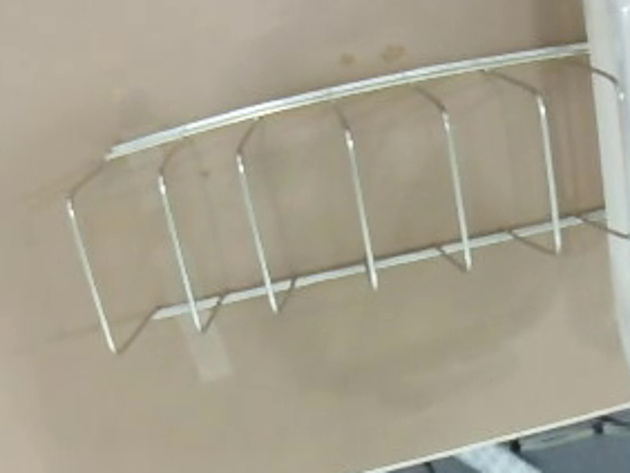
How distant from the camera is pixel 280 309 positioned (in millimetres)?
434

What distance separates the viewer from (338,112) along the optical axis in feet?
1.356

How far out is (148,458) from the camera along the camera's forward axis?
45.2 centimetres

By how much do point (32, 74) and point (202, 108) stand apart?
0.312 ft

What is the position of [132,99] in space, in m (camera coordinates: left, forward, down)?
(0.096, 0.414, -0.073)

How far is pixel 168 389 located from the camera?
444 mm

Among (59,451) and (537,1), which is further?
(59,451)

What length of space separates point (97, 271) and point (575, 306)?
0.863 ft

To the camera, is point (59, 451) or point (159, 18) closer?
point (159, 18)

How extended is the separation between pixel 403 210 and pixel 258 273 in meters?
0.083

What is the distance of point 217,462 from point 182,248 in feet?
0.412

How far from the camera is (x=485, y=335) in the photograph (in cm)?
43.4

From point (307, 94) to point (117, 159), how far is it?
0.104 m

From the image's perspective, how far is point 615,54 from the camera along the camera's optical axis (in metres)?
0.306

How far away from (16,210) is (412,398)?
24.3cm

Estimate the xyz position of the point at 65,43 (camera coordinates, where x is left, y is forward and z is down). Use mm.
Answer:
(132, 409, -103)

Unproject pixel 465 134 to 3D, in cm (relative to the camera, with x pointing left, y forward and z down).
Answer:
(-7.6, 41.3, -5.4)

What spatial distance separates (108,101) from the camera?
0.415 meters

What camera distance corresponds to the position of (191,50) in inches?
16.10

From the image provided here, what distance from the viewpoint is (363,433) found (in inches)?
17.62
